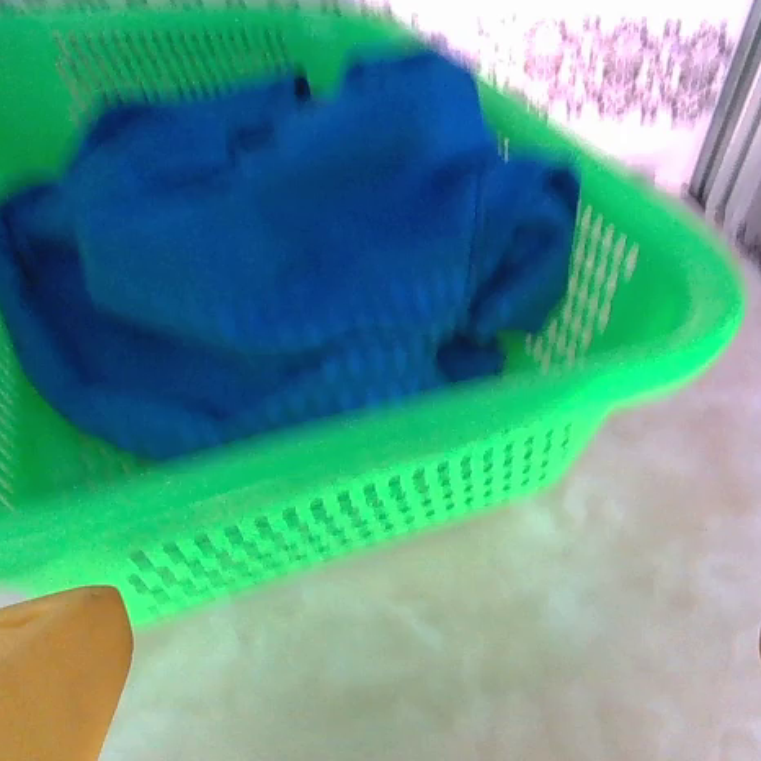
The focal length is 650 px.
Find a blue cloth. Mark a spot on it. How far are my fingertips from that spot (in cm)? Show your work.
Where the fingertips would meet: at (448, 618), depth ≈ 9.3 cm
Blue cloth: at (250, 262), depth ≈ 19.7 cm
Forward = object depth − fingertip depth = 19.7 − 9.3 = 10.4 cm
Right of the fingertips ≈ -6.0 cm
Down from the fingertips ≈ -7.0 cm
Distance = √(forward² + right² + down²) = √(10.4² + (-6.0)² + (-7.0)²) = 13.9 cm
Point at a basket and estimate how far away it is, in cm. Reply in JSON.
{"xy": [652, 263], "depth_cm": 22.4}
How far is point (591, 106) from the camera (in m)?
0.479
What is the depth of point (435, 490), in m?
0.203
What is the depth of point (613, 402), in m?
0.161
